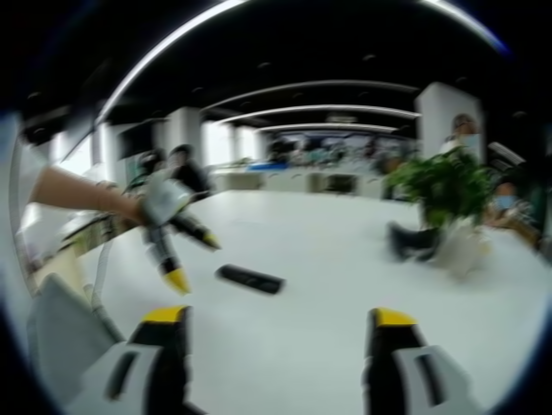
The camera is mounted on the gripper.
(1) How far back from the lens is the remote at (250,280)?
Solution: 356 mm
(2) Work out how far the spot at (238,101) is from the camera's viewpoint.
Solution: 3686 mm
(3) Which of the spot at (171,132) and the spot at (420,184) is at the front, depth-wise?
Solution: the spot at (420,184)
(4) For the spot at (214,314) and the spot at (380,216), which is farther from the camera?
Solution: the spot at (380,216)
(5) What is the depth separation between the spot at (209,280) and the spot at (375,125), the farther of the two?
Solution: 3885 mm
